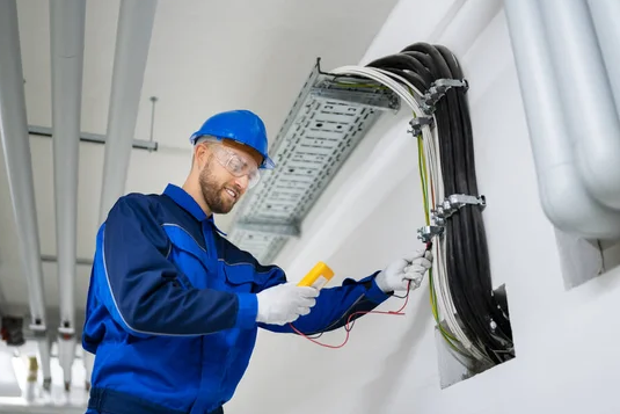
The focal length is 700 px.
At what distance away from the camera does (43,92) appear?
2.60 m

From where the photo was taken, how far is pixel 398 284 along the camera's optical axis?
5.41 ft

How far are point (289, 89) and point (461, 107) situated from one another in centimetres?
105

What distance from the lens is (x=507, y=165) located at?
1.50 metres

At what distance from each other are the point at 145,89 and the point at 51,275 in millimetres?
1982

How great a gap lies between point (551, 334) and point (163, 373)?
77cm

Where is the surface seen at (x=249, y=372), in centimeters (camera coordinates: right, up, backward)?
(-30, -84, -353)

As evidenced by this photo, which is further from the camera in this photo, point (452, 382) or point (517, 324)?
point (452, 382)

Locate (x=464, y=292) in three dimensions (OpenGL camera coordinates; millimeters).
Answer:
(334, -186, -1507)

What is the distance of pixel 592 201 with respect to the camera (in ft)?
3.41

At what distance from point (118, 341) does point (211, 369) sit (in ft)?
0.67

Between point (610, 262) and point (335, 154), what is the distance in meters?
1.35

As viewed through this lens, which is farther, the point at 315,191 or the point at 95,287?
the point at 315,191

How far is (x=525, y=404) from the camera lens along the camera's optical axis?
50.5 inches

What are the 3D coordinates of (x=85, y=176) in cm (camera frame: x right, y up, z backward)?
(-100, 13, -312)

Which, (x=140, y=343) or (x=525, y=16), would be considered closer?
(x=525, y=16)

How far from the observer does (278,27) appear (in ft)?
7.55

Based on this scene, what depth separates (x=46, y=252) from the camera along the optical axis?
152 inches

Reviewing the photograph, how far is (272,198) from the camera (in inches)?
112

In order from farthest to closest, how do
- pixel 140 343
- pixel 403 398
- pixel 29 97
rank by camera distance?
pixel 29 97 > pixel 403 398 > pixel 140 343

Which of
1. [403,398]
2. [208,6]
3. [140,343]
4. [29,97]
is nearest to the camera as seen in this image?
[140,343]

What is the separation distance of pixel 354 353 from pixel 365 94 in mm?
816

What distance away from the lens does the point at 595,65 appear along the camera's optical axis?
1029 mm
